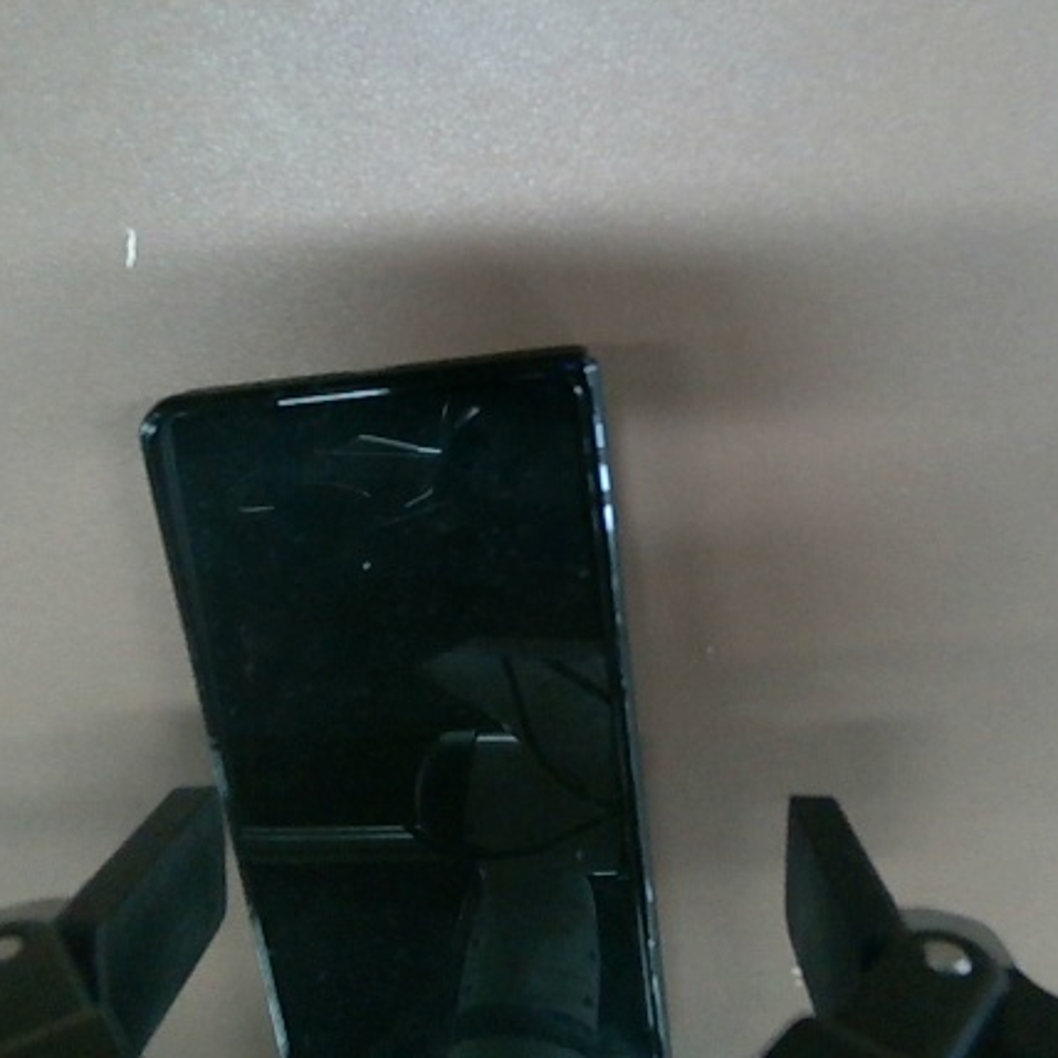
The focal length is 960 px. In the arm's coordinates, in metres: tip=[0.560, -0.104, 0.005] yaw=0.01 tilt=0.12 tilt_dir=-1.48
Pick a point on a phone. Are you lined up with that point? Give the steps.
Phone: at (391, 537)
Where the gripper would land: (514, 816)
Error right in the picture ≈ -0.017 m
Error up in the picture ≈ 0.051 m
Picture right, in the arm's axes = (cos(yaw), sin(yaw)) = (cos(0.01), sin(0.01)) = (1.000, 0.010)
Picture up, in the arm's axes = (-sin(yaw), cos(yaw)) = (-0.010, 1.000)
Move = error right × picture right + error up × picture up = -0.017 × (1.000, 0.010) + 0.051 × (-0.010, 1.000) = (-0.018, 0.051) m
Target = tip + move = (0.560, -0.104) + (-0.018, 0.051) = (0.542, -0.053) m
Length of the move = √((-0.018)² + 0.051²) = 0.054 m
Lined up (within 0.02 m)? 0.054 ≥ 0.02, so no
